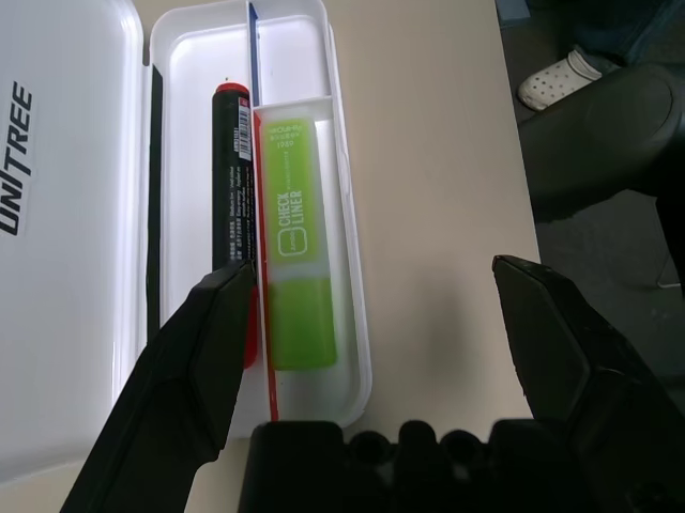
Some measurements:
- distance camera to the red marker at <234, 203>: 0.171 m
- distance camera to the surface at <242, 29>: 0.208 m
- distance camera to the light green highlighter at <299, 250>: 0.166 m
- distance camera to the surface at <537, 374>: 0.093 m
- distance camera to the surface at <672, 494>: 0.059 m
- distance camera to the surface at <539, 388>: 0.092 m
